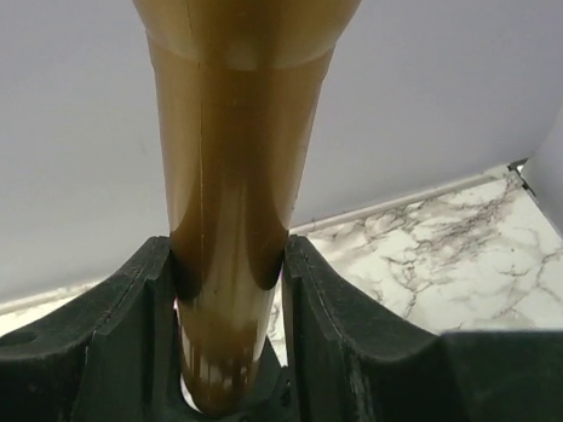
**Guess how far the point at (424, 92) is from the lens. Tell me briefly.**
The camera sees the point at (424, 92) at a depth of 42.9 cm.

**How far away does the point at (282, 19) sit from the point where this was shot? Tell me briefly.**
The point at (282, 19) is at a depth of 7.4 cm.

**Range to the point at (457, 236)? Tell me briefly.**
The distance between the lens and the point at (457, 236) is 52.6 cm.

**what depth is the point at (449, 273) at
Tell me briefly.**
The distance from the camera to the point at (449, 273) is 50.2 cm.

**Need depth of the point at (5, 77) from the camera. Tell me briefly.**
From where the picture was taken, the point at (5, 77) is about 28.5 cm away.

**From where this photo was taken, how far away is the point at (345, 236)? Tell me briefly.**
The estimated depth of the point at (345, 236) from the camera is 52.7 cm.

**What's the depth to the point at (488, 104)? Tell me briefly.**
Looking through the camera, the point at (488, 104) is about 47.5 cm away.

